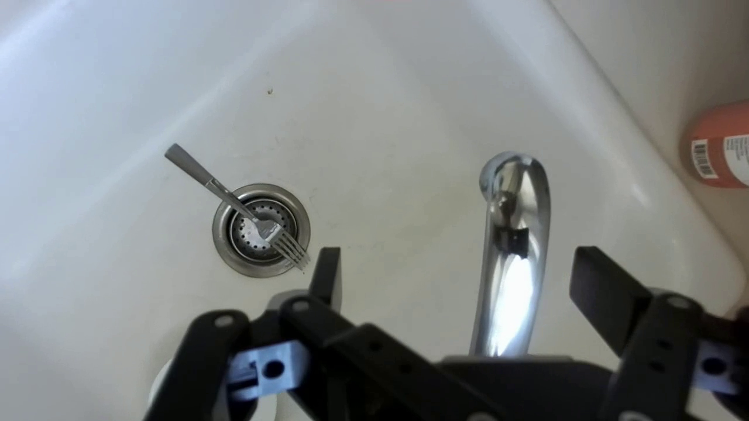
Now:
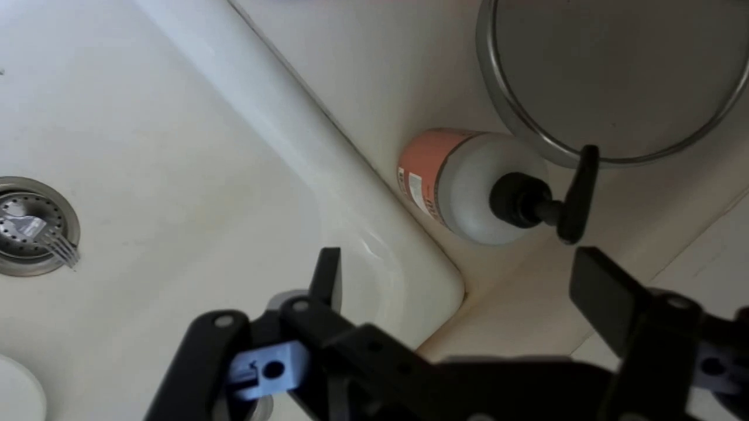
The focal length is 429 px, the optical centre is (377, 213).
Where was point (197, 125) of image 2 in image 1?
[420, 136]
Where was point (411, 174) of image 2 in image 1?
[727, 137]
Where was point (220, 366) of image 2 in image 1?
on the gripper
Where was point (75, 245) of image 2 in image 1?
[305, 249]
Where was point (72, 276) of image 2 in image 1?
[301, 277]
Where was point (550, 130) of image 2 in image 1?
out of view
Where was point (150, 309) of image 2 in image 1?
[365, 314]
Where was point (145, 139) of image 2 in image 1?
[374, 150]
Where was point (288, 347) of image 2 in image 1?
on the gripper
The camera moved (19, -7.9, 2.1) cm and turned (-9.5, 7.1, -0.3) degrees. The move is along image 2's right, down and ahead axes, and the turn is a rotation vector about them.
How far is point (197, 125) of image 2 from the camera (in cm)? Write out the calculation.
Same point in image 1: (420, 136)
Lens distortion: small
Corrected for the turn = (420, 136) rotated by (9.5, -7.1, 0.3) degrees = (368, 60)
Shift in x = 368 - 197 = 171 px
Pixels from centre = 368 - 377 = -9 px
Depth = (focal length * move right - pixels from centre * move ahead) / shift = (429 * 19 - (-9) * 2.1) / 171 = (8151 - (-18.9)) / 171 = 8169.9 / 171 = 47.8 cm
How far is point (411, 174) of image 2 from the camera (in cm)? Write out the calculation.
Same point in image 1: (727, 137)
Lens distortion: small
Corrected for the turn = (727, 137) rotated by (9.5, -7.1, 0.3) degrees = (659, 73)
Shift in x = 659 - 411 = 248 px
Pixels from centre = 659 - 377 = 282 px
Depth = (focal length * move right - pixels from centre * move ahead) / shift = (429 * 19 - 282 * 2.1) / 248 = (8151 - 592.2) / 248 = 7558.8 / 248 = 30.5 cm
